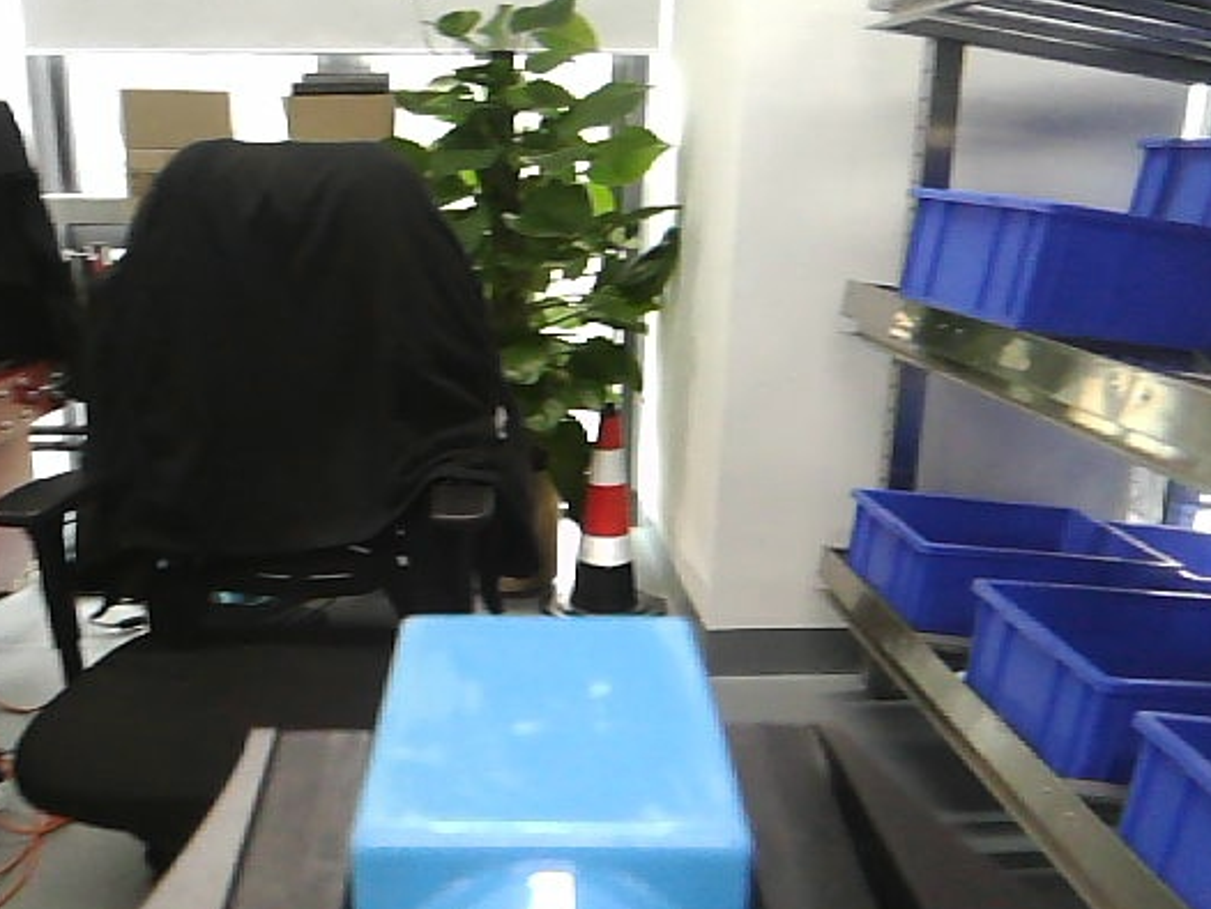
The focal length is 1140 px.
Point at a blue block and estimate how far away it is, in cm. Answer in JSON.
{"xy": [551, 841], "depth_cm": 7.8}
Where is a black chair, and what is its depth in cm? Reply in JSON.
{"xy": [288, 378], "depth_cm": 163.3}
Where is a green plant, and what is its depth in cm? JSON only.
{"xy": [539, 194], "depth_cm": 241.4}
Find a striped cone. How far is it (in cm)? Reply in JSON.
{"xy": [608, 505], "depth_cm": 268.4}
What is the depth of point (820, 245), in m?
2.198
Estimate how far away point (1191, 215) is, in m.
1.861
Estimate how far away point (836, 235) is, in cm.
219.1
